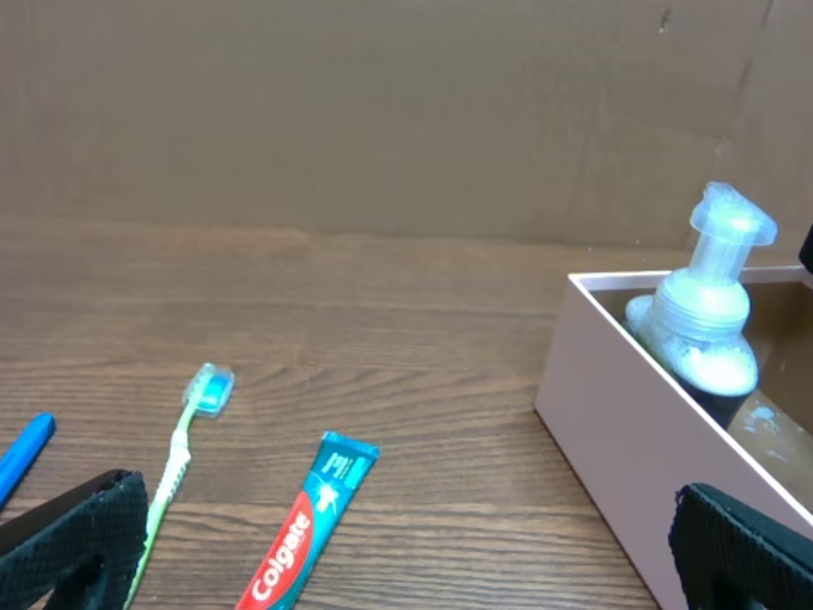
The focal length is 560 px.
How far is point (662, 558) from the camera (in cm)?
25.5
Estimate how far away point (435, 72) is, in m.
0.531
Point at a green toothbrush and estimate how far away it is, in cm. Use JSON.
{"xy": [207, 394], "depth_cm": 35.2}
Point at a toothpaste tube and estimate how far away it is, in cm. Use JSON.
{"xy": [346, 457], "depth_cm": 31.5}
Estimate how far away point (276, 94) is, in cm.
53.6
